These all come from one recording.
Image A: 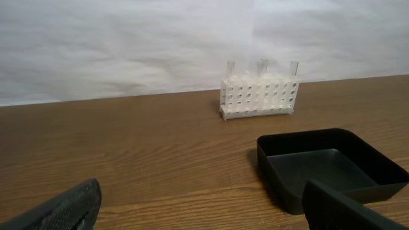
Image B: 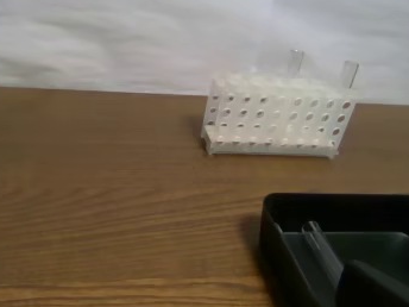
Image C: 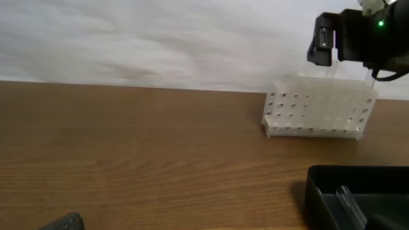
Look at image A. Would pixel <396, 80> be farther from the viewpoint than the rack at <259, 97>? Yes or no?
Yes.

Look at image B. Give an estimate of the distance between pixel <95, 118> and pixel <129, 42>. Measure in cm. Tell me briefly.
About 14.1cm.

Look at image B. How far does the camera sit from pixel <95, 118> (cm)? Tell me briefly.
Somewhere near 53.3cm.

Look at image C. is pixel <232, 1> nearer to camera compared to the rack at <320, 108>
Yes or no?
No.

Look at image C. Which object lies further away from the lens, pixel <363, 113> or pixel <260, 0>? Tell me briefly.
Pixel <260, 0>, I'd say.

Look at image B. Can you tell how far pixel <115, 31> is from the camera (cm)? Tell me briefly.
Around 57.3cm.

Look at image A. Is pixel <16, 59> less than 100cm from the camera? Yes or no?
Yes.

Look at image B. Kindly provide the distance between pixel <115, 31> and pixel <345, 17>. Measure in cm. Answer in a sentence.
I'd say 37.3cm.

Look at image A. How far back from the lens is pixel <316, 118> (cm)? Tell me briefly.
50.9cm from the camera.

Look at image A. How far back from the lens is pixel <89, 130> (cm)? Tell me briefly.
Depth: 46.4cm.

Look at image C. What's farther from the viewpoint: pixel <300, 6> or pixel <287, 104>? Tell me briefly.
Pixel <300, 6>, by depth.

